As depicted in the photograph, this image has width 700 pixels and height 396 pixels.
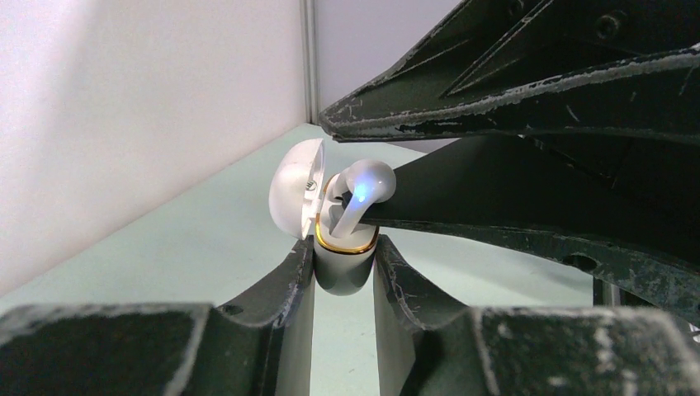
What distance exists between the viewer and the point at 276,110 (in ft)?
2.883

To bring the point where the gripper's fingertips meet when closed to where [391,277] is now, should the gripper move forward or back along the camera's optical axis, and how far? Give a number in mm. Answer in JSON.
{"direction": "back", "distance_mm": 51}

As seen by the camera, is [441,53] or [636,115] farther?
[441,53]

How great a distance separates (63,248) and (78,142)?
16.2 centimetres

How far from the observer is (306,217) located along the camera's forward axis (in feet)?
0.387

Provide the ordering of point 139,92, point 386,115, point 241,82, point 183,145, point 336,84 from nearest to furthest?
point 386,115 < point 139,92 < point 183,145 < point 241,82 < point 336,84

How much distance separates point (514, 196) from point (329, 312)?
15.54 inches

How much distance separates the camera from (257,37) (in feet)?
2.500

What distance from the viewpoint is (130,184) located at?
59.5 cm

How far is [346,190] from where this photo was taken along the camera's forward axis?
119mm

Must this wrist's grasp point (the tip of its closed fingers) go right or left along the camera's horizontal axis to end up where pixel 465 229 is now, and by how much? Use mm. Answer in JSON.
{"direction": "right", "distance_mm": 38}

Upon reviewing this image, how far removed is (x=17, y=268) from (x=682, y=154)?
0.679 m

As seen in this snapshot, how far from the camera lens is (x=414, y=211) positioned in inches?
4.56

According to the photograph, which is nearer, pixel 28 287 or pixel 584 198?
pixel 584 198

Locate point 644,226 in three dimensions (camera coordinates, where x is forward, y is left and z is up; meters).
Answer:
(0.099, -0.082, -0.008)

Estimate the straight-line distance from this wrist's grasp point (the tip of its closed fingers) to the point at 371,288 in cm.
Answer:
37.0

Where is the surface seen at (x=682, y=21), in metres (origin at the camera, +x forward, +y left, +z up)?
(0.078, -0.073, 0.039)

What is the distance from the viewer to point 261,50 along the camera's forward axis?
782mm

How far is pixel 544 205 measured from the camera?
10.8 cm

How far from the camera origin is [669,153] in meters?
0.096

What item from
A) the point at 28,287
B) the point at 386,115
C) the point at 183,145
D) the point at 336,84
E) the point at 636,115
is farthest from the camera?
the point at 336,84

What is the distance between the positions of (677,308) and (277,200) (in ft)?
0.409

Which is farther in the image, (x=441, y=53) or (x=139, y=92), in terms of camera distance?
(x=139, y=92)

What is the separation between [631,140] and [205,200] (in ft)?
2.184

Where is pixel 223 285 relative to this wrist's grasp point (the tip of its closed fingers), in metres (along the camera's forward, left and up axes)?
(0.350, 0.181, -0.103)

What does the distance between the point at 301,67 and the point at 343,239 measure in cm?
88.8

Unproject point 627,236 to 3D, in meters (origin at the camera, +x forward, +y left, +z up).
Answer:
(0.098, -0.077, -0.011)
